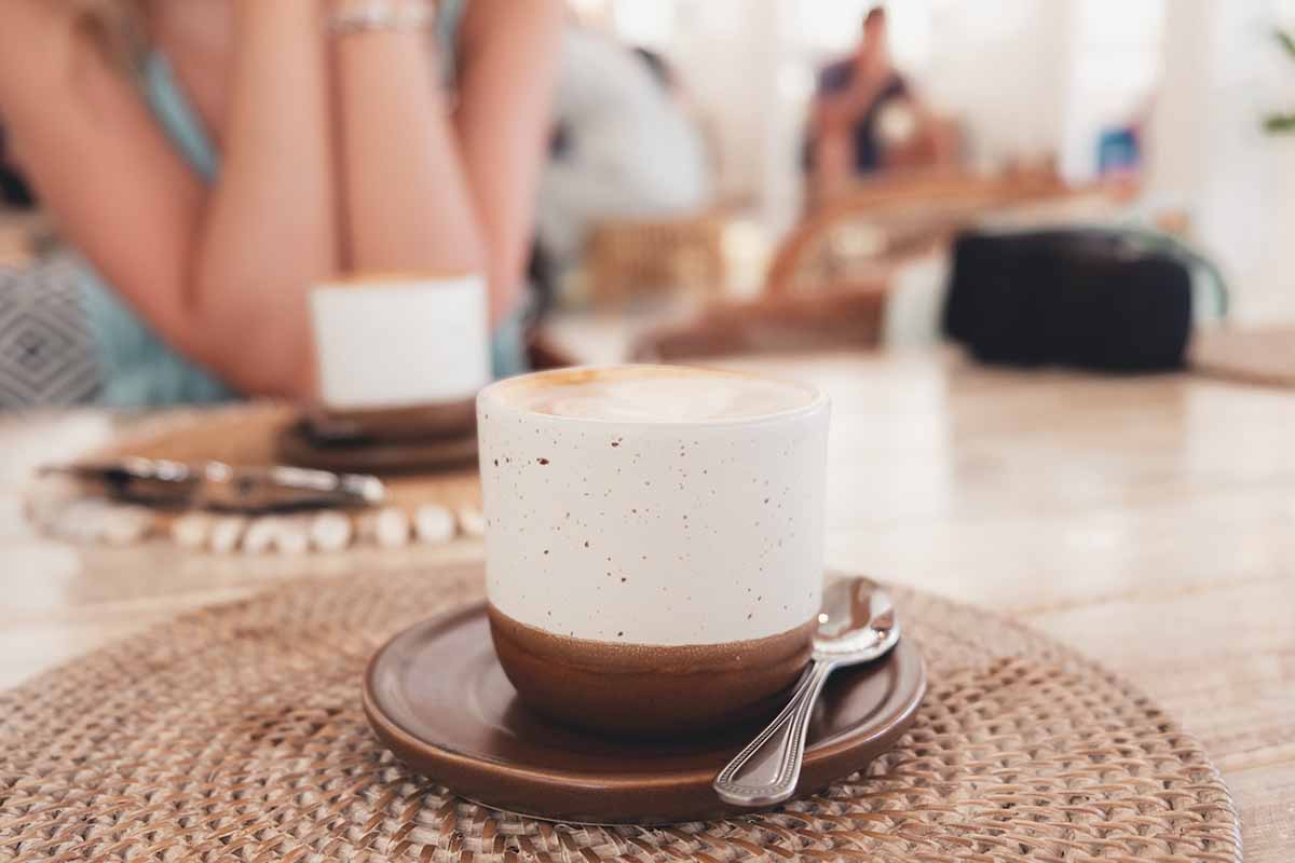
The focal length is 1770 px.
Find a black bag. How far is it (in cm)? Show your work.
Position in the image: (1073, 299)
Opposite edges: (948, 293), (1223, 299)
Size in pixels = √((1223 − 948)² + (299 − 293)²) = 275 px
Real size ≈ 16.7 cm
Depth = focal length × real size / size in pixels = 1770 × 16.7 / 275 = 107.5 cm
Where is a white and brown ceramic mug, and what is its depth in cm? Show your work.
Position in the image: (653, 543)
Opposite edges: (640, 367), (666, 734)
Size in pixels = √((666 − 640)² + (734 − 367)²) = 368 px
Real size ≈ 8.9 cm
Depth = focal length × real size / size in pixels = 1770 × 8.9 / 368 = 42.8 cm
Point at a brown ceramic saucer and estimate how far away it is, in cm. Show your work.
Position in the image: (589, 770)
Opposite edges: (371, 724), (888, 747)
Size in pixels = √((888 − 371)² + (747 − 724)²) = 518 px
Real size ≈ 12.4 cm
Depth = focal length × real size / size in pixels = 1770 × 12.4 / 518 = 42.4 cm
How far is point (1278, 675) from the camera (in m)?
0.51
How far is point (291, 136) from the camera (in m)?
1.14
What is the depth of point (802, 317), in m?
1.36
